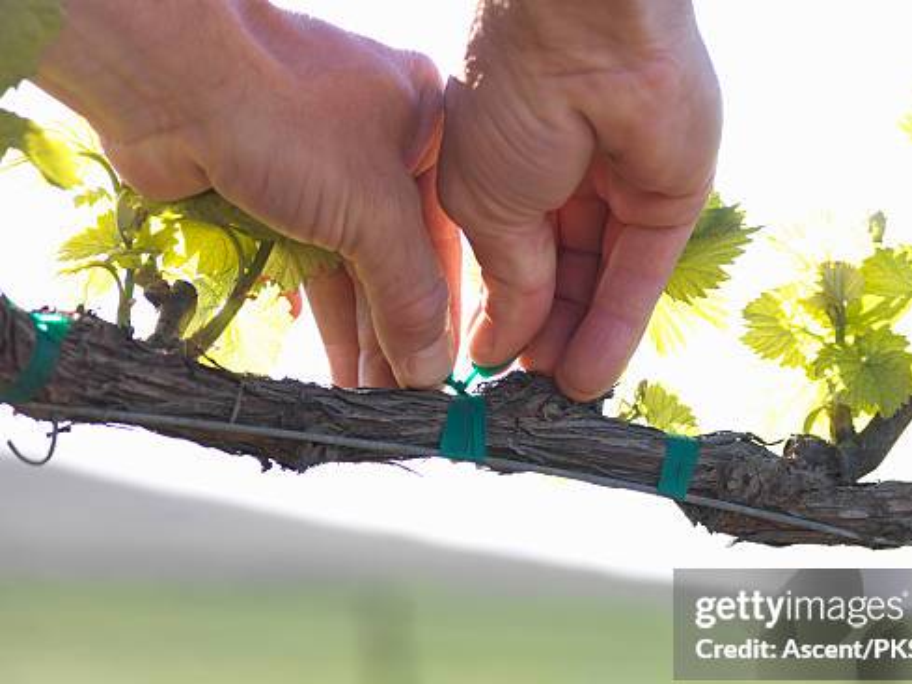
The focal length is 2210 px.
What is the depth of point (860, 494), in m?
0.701
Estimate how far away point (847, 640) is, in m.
0.782
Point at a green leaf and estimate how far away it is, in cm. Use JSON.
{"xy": [247, 233], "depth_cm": 65.7}
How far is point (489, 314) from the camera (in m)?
0.674
